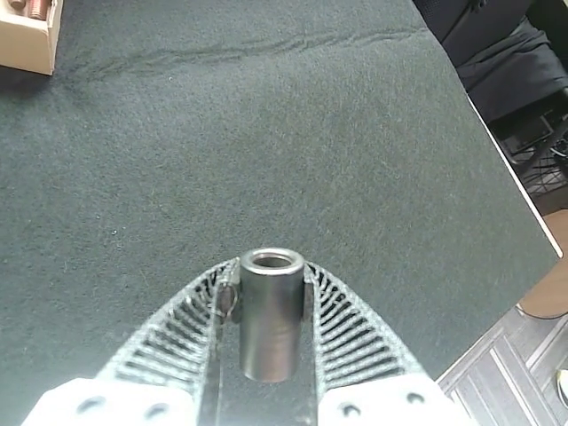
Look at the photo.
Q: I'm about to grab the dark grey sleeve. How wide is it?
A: roughly 2.0 cm
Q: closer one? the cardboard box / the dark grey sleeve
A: the dark grey sleeve
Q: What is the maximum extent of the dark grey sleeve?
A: roughly 4.3 cm
